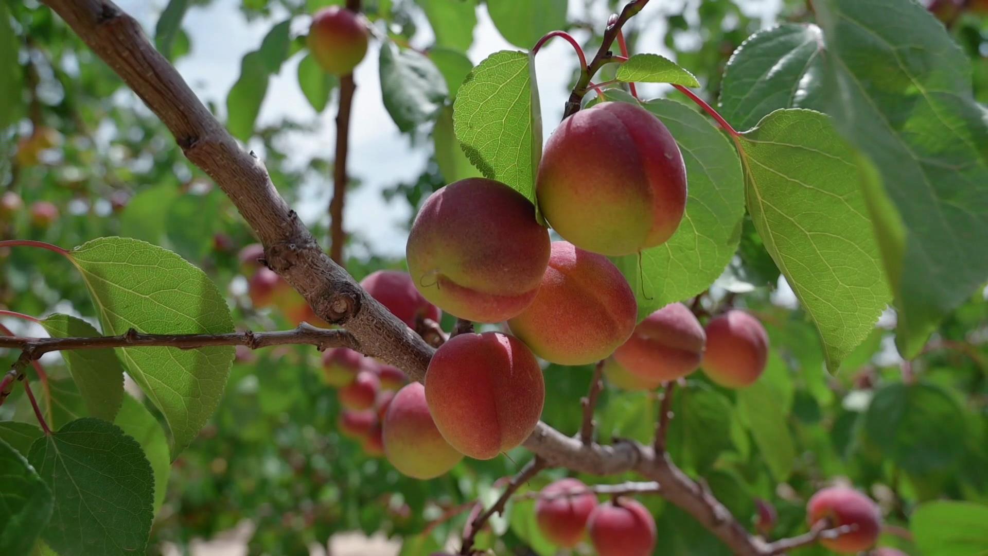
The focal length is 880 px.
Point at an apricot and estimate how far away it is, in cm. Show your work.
Position in the image: (613, 179)
Opposite edges: (577, 112), (646, 248)
Apparent span = sqrt((646 - 577)^2 + (248 - 112)^2) = 153 px
Actual span ≈ 4.1 cm
Distance from the camera = focal length * actual span / apparent span = 880 * 4.1 / 153 = 23.6 cm
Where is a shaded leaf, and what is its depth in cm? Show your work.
Position in the image: (816, 224)
Opposite edges: (777, 111), (856, 346)
Apparent span = sqrt((856 - 777)^2 + (346 - 111)^2) = 248 px
Actual span ≈ 7.5 cm
Distance from the camera = focal length * actual span / apparent span = 880 * 7.5 / 248 = 26.6 cm
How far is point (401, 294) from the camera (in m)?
0.360
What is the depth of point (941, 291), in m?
0.175
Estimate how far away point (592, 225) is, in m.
0.236
